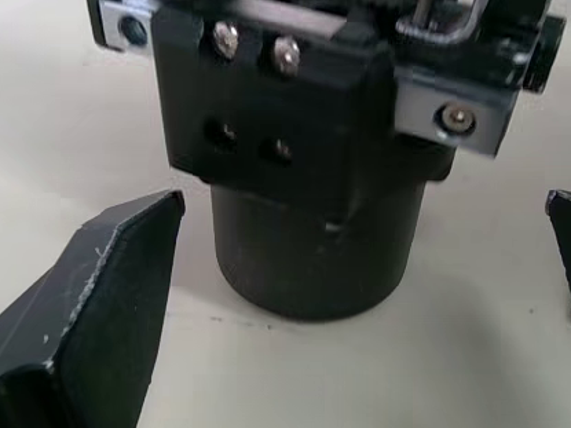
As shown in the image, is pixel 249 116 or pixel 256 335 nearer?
pixel 249 116

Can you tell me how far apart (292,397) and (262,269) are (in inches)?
1.00

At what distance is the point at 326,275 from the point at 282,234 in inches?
0.54

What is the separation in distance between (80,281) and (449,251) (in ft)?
0.309

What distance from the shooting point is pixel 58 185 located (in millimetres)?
152

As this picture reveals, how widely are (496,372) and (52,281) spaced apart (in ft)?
0.283

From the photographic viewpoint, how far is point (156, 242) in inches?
3.67

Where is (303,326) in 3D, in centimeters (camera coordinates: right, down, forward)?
(0.4, 2.4, 12.0)

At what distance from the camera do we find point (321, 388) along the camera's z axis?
109 mm

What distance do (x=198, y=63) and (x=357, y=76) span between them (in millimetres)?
24

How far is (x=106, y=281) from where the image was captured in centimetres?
7.1

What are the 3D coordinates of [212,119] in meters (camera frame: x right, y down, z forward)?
(-0.011, -0.015, 0.084)

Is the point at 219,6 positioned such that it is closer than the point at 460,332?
Yes

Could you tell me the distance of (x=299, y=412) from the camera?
0.106 metres

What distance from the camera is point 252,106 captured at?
0.079m

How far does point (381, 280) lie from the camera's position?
0.117 metres

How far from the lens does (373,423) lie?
4.07 inches

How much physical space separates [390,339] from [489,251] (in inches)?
1.51

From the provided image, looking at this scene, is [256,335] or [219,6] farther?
[256,335]

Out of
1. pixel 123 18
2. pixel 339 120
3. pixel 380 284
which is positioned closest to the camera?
pixel 339 120

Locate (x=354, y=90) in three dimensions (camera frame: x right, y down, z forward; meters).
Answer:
(0.009, -0.016, 0.070)

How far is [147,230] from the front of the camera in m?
0.089

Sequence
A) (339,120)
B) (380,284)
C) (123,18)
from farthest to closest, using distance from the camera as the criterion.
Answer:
(380,284) → (123,18) → (339,120)
